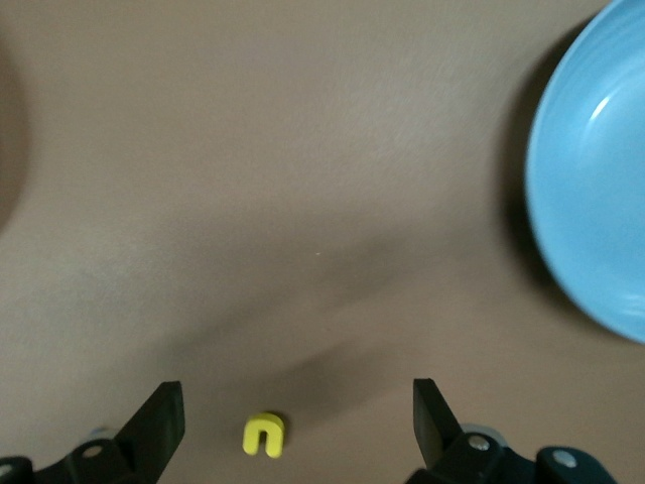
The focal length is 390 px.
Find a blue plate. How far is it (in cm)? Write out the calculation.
Position in the image: (586, 168)
Edge pixels: (585, 29), (585, 311)
Span in the image = 311 − 29 = 282 px
True span ≈ 13.9 cm
Depth = focal length × true span / span in the image = 390 × 13.9 / 282 = 19.2 cm
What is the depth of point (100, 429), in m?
0.25
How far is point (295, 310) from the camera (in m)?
0.23
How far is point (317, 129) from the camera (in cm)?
21.8
